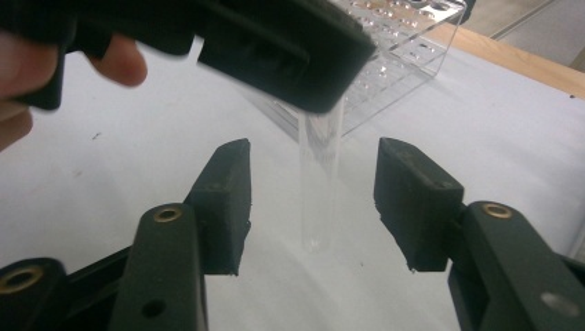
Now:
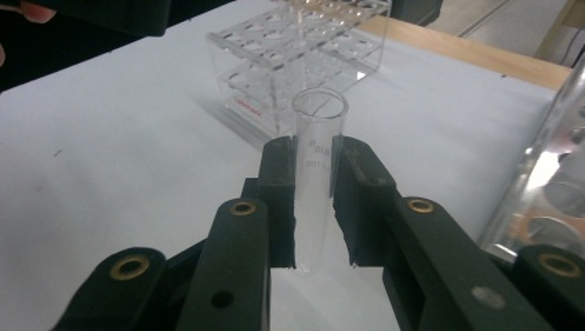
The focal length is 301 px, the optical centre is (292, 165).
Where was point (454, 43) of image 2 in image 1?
[511, 54]
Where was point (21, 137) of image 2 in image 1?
[58, 114]
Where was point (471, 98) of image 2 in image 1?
[536, 118]
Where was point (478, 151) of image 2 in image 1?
[547, 178]
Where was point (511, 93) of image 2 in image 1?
[581, 116]
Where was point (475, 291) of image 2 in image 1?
on the gripper
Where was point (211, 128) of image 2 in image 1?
[259, 124]
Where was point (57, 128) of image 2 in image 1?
[95, 108]
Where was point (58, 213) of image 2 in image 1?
[99, 202]
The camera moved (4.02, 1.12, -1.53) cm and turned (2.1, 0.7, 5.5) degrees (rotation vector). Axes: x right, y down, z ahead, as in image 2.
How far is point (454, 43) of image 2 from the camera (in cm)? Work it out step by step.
Same point in image 1: (511, 54)
Lens distortion: small
With the camera's turn undone = (511, 54) rotated by (-2.1, -0.7, -5.5) degrees = (492, 48)
Disparity in x = 492 − 454 = 38 px
Pixels from centre = 492 − 292 = 200 px
Depth = (focal length × move right − pixels from centre × move ahead) ÷ disparity = (301 × 4.02 − 200 × (-1.53)) ÷ 38 = (1210.02 − (-306)) ÷ 38 = 1516.02 ÷ 38 = 39.9 cm
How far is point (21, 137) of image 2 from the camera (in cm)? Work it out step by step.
Same point in image 1: (58, 114)
Lens distortion: small
With the camera's turn undone = (58, 114) rotated by (-2.1, -0.7, -5.5) degrees = (50, 148)
Disparity in x = 50 − 21 = 29 px
Pixels from centre = 50 − 292 = -242 px
Depth = (focal length × move right − pixels from centre × move ahead) ÷ disparity = (301 × 4.02 − (-242) × (-1.53)) ÷ 29 = (1210.02 − 370.26) ÷ 29 = 839.76 ÷ 29 = 29.0 cm
